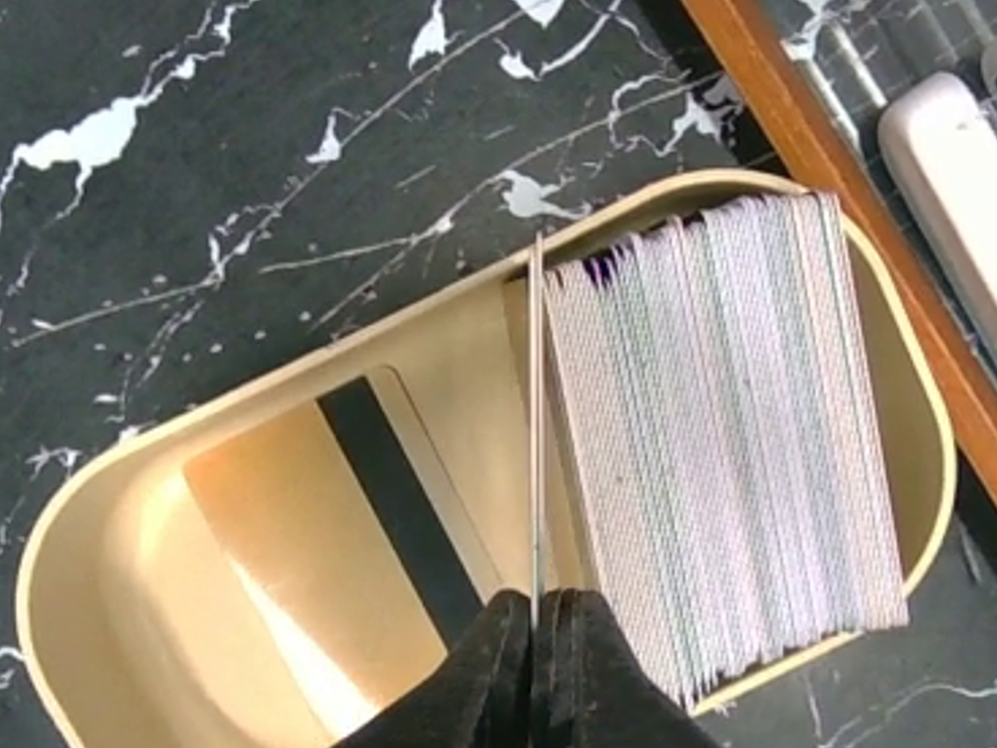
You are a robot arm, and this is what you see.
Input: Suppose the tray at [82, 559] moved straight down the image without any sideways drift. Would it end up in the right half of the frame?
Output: no
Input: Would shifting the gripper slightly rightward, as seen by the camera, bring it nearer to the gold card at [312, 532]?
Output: no
